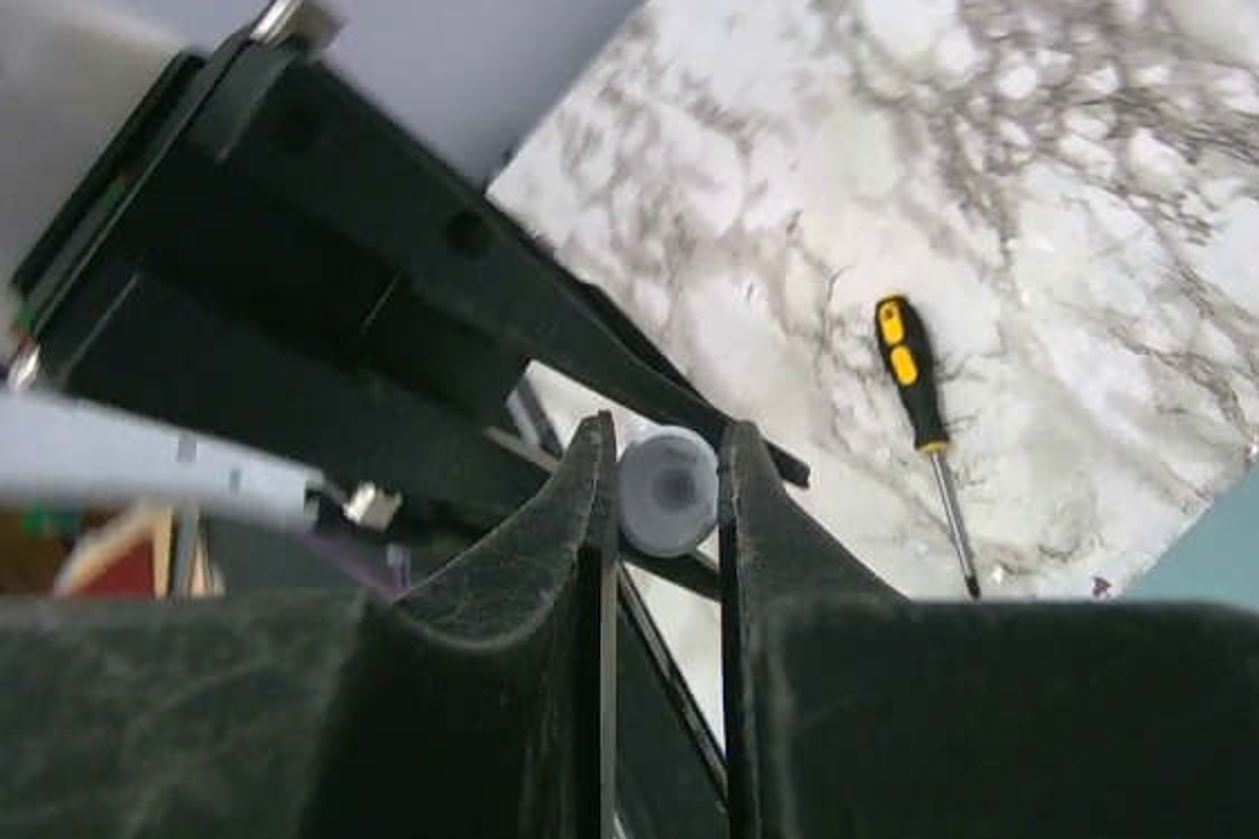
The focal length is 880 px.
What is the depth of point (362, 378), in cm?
15.7
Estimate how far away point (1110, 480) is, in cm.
39.6
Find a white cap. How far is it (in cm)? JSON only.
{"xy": [673, 521], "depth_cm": 13.5}
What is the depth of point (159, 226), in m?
0.140
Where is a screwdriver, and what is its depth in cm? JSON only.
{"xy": [905, 346], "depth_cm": 45.7}
